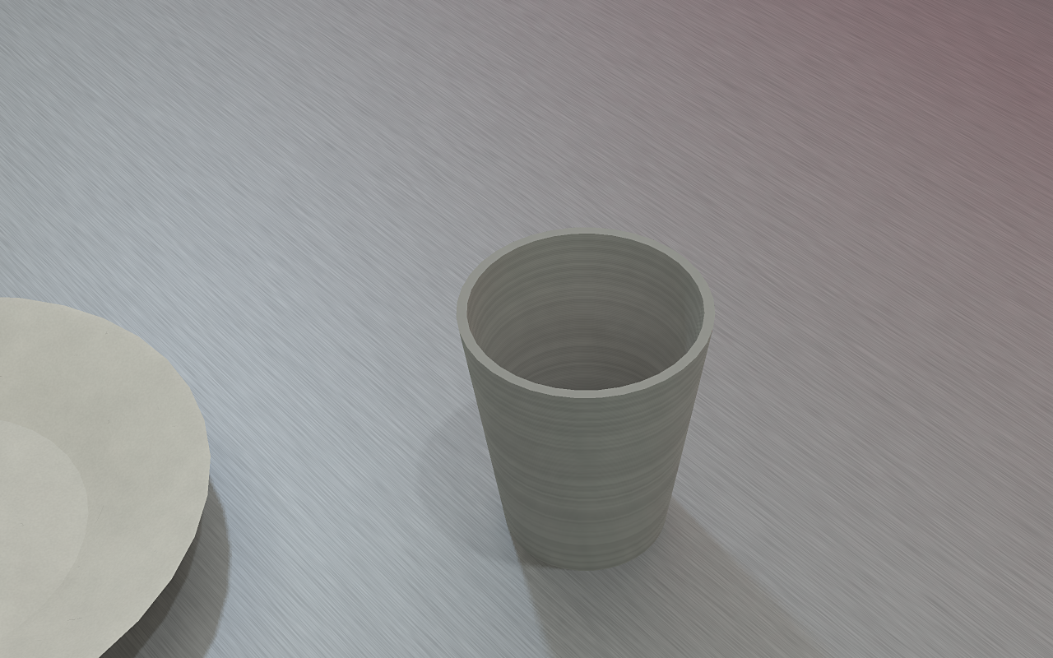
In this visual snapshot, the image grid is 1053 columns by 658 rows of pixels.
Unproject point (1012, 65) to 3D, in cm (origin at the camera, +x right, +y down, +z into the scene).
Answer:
(20.7, -11.2, 71.3)

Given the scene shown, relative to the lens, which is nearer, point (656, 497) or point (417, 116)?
point (656, 497)

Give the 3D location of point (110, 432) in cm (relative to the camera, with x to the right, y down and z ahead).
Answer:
(-13.6, 3.4, 54.7)

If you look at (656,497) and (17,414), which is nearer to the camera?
(656,497)

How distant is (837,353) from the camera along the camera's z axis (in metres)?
0.582

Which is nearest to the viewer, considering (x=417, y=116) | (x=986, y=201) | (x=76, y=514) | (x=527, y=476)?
(x=527, y=476)

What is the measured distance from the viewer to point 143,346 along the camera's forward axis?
56.0 centimetres

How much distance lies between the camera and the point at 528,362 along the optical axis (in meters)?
0.519

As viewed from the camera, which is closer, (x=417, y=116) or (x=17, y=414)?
(x=17, y=414)

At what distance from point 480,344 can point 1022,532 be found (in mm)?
180

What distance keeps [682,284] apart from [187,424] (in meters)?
0.166

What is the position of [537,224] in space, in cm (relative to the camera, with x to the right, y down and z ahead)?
(0.4, -4.0, 63.9)

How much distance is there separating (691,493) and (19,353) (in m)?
0.233

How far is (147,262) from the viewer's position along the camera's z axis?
0.628 meters

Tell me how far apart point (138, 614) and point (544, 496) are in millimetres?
121

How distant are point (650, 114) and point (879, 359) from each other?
0.166m

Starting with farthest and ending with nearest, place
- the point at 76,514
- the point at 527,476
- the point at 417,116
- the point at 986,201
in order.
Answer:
the point at 417,116
the point at 986,201
the point at 76,514
the point at 527,476

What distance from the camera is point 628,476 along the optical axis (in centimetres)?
47.8

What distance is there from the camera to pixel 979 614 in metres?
0.496

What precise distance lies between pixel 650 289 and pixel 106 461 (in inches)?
7.31

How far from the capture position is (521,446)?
0.473 metres

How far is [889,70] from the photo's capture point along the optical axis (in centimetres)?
71.2

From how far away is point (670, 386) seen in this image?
1.496 feet
